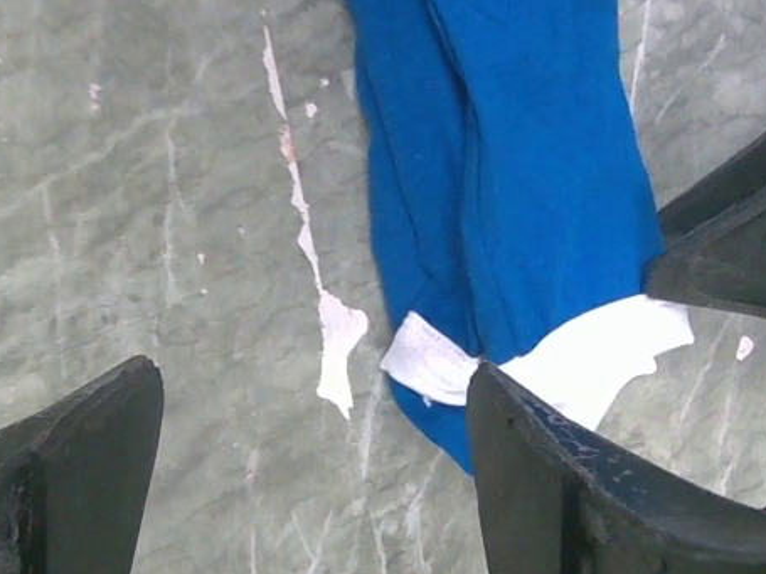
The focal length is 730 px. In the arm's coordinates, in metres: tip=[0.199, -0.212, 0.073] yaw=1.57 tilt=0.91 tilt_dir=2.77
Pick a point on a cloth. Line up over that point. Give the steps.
Cloth: pixel (509, 184)
Spot straight below the gripper: (227, 334)
Gap right in the picture ≈ 0.063 m
Gap up in the picture ≈ 0.042 m
Picture right, in the arm's axes = (cos(yaw), sin(yaw)) = (cos(1.57), sin(1.57)) = (0.001, 1.000)
Picture up, in the arm's axes = (-sin(yaw), cos(yaw)) = (-1.000, 0.001)
Move = gap right · picture right + gap up · picture up = 0.063 · (0.001, 1.000) + 0.042 · (-1.000, 0.001) = (-0.042, 0.063) m
Goal = tip + move = (0.199, -0.212) + (-0.042, 0.063) = (0.157, -0.149) m
Length of the move = √((-0.042)² + 0.063²) = 0.076 m
Lined up already (within 0.02 m)? 0.076 ≥ 0.02, so no
